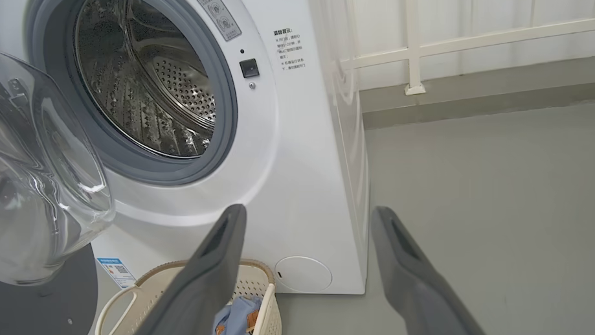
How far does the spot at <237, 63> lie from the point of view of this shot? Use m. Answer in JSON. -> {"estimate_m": 0.403}
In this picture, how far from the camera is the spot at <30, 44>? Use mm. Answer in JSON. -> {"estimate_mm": 444}
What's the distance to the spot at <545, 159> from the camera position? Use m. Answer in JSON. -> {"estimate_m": 0.806}
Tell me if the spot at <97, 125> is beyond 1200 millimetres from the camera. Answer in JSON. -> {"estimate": false}
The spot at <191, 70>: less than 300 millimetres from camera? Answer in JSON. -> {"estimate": false}
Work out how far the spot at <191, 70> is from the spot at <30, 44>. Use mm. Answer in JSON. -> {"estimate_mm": 342}
